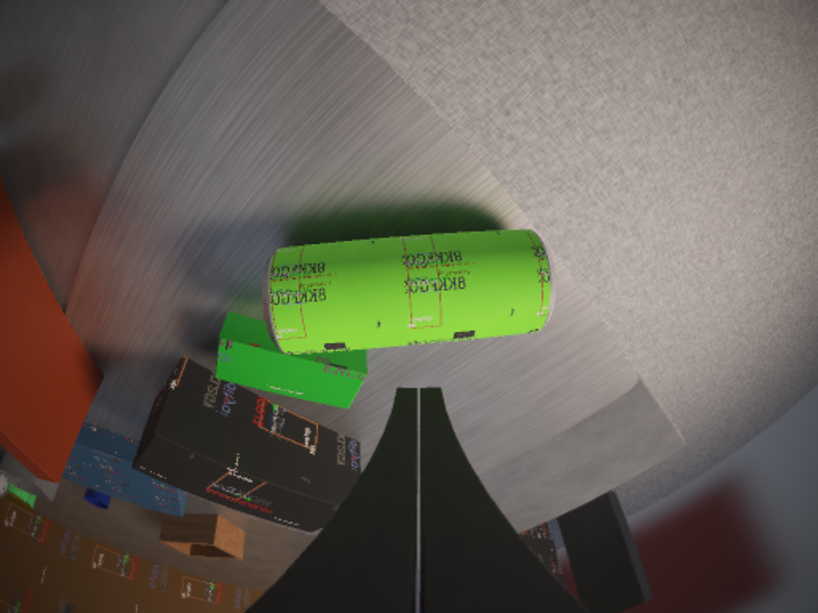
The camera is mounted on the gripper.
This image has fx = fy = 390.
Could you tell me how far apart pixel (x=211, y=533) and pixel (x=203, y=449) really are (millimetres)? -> 318 mm
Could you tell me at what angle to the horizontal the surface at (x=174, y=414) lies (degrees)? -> 90°
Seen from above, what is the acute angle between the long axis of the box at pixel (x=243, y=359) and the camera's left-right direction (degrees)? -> 24°
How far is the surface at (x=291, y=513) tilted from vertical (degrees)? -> 90°
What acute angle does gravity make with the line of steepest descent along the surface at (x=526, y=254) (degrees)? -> 25°
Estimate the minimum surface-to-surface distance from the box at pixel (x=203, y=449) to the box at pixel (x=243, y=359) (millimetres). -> 25 mm
